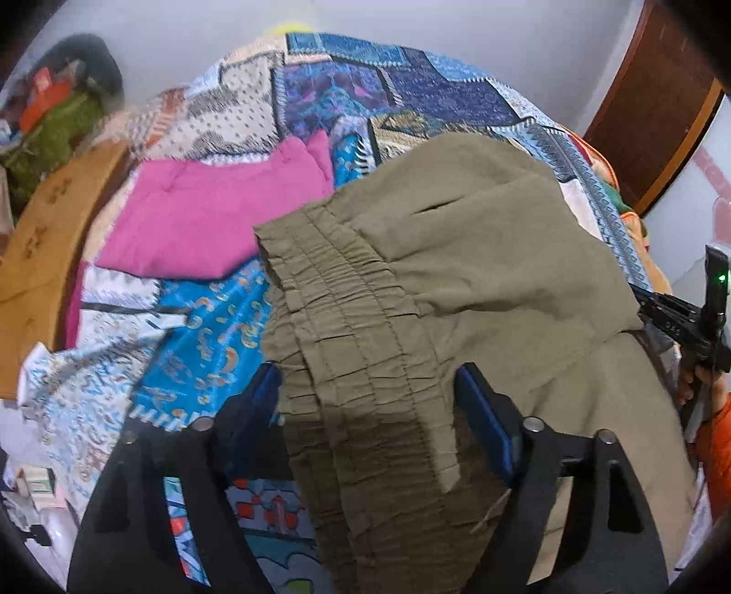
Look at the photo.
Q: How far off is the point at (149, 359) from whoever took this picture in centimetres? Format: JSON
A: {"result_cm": 16.3}
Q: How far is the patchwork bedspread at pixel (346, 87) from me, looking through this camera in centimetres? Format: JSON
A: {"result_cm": 36.9}
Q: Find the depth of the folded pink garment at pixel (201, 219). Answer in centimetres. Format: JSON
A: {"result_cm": 23.1}
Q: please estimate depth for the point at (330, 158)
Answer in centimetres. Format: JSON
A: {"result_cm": 24.5}
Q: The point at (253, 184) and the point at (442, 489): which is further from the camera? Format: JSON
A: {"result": "point at (253, 184)"}
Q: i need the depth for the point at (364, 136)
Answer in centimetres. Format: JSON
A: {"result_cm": 25.3}
